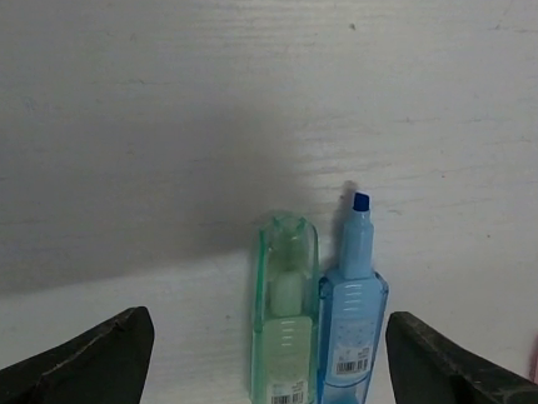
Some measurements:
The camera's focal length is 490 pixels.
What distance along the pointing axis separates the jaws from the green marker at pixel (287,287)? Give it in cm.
approx. 2.5 cm
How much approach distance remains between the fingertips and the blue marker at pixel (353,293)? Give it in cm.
approx. 2.6 cm
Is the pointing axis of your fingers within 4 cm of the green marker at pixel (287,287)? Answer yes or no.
yes
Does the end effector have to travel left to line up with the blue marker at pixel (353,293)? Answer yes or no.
no
